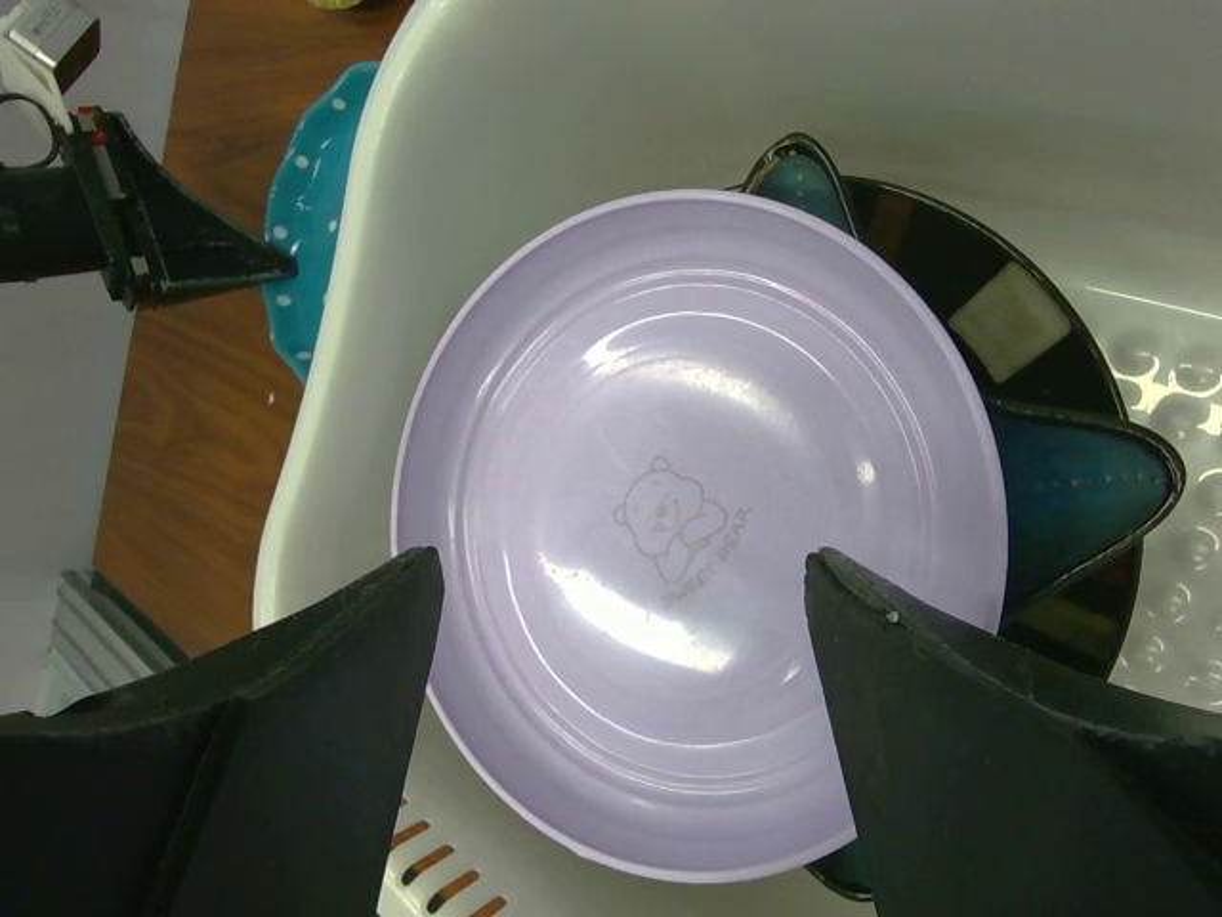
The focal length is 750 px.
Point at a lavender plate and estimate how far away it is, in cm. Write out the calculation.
Position in the image: (694, 392)
Endpoints: (504, 797), (873, 256)
Size in the image = sqrt((873 - 504)^2 + (797 - 256)^2) = 655 px
Actual size ≈ 19.5 cm
Depth = focal length * actual size / size in the image = 750 * 19.5 / 655 = 22.3 cm
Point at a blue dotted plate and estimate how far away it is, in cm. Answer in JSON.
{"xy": [308, 190], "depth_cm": 47.0}
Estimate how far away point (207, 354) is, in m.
0.563
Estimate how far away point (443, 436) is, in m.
0.270
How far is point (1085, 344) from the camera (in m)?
0.197
